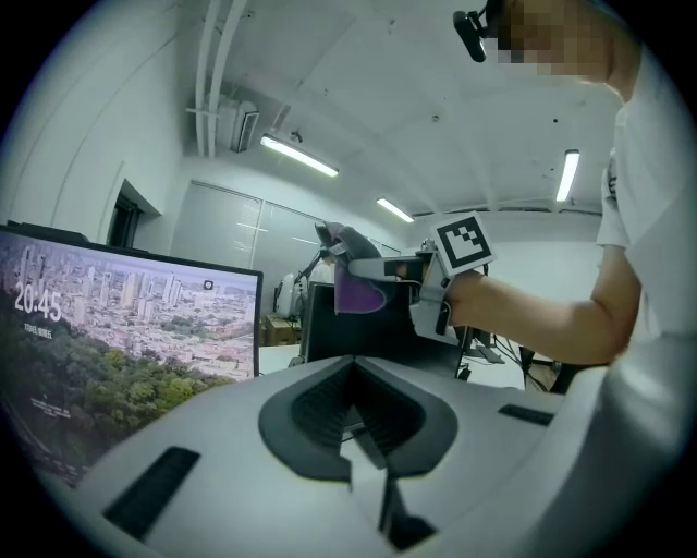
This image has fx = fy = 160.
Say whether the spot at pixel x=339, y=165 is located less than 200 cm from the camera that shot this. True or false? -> False.
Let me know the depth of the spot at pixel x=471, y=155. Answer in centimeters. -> Approx. 205.8 cm.
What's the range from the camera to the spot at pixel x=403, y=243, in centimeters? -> Approx. 479.8 cm.
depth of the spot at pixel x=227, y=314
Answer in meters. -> Approx. 0.147 m.
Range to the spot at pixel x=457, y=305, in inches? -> Approx. 7.4 in.
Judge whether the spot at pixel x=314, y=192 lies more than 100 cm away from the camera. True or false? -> True.
